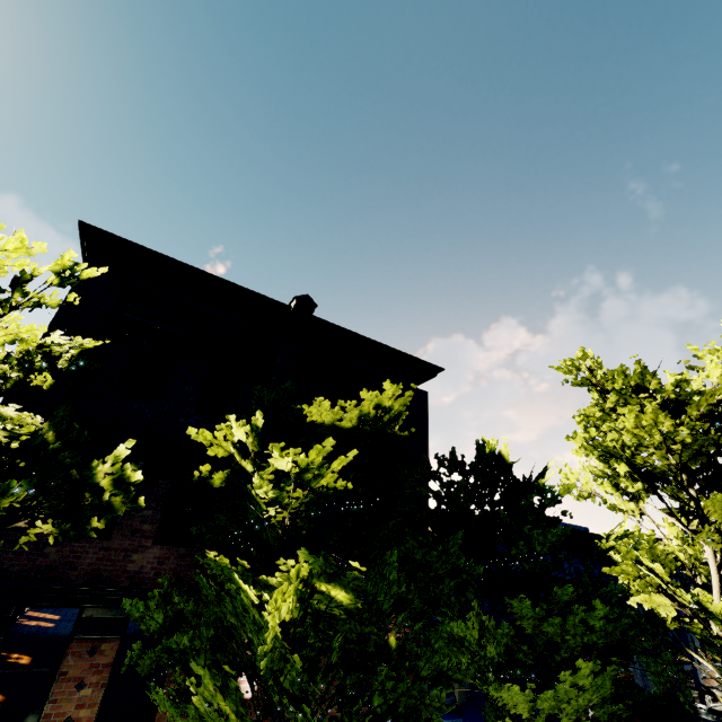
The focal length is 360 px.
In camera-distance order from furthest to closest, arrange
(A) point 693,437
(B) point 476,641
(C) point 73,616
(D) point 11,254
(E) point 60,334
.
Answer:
(C) point 73,616
(A) point 693,437
(E) point 60,334
(B) point 476,641
(D) point 11,254

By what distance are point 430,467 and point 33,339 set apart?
8.84m

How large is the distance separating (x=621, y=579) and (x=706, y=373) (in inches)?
344

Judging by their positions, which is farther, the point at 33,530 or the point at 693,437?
the point at 693,437

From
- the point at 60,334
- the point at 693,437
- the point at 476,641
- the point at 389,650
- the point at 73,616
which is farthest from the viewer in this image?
the point at 73,616

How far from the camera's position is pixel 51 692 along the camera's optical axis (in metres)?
6.33

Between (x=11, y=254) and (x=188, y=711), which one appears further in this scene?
(x=188, y=711)

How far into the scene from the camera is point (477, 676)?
7.14 meters

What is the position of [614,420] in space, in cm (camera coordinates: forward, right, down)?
(1469, 1030, 241)

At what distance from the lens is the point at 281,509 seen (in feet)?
16.3

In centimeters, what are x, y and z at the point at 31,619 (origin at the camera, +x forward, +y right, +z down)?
(1433, -1310, 1028)

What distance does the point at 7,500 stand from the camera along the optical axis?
4.25 meters

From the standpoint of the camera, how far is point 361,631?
4645 mm

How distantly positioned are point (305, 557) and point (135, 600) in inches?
135

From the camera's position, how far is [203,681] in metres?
4.23

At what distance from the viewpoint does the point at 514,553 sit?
792 cm

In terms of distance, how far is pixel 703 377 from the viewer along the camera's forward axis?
14.5m

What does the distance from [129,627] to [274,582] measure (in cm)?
1512

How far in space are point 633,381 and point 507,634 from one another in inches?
453

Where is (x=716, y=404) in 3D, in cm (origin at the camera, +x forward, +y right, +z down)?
(1413, 1393, 170)

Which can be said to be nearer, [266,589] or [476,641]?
[266,589]

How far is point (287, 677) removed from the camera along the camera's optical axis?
13.9 feet

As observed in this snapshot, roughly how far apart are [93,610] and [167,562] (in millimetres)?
1367
